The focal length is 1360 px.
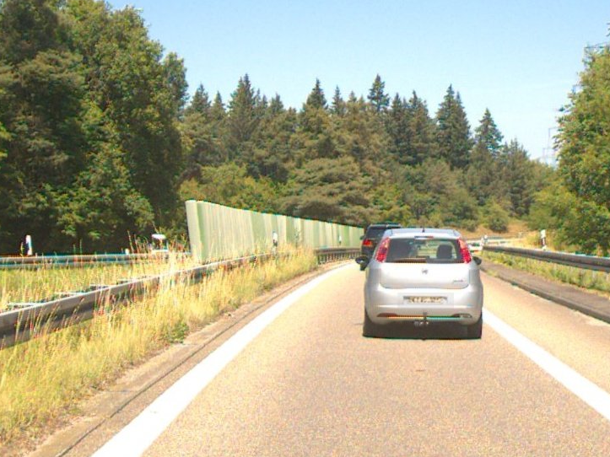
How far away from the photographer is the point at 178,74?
73.2 meters

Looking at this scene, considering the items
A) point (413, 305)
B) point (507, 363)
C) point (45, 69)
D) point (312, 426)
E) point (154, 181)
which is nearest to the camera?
point (312, 426)

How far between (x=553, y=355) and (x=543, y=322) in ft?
19.4

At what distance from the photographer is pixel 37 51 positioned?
7130cm

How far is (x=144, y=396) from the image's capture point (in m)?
12.2

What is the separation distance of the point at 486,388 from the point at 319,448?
4166mm

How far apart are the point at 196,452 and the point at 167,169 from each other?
67821mm

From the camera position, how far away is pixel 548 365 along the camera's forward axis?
15.3m

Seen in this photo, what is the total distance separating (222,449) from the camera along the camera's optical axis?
943 cm

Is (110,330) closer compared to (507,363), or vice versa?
(110,330)

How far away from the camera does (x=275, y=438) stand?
32.3 ft

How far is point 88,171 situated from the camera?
2857 inches

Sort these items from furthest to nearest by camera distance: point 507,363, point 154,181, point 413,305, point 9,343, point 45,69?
point 154,181
point 45,69
point 413,305
point 507,363
point 9,343

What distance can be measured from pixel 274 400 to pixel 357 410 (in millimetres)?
906

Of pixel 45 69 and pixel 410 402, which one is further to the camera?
pixel 45 69

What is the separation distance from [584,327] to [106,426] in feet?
40.3

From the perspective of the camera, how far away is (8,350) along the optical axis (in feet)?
37.8

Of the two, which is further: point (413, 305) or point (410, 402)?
point (413, 305)

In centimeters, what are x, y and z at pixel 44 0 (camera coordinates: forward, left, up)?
(7010, 1328, 1108)

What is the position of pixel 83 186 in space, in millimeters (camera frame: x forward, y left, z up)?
(75158, 12084, 2199)

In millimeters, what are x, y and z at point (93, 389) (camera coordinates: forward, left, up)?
(12198, 1873, -1356)

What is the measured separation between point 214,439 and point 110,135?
64541 millimetres

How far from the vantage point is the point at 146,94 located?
73461 millimetres
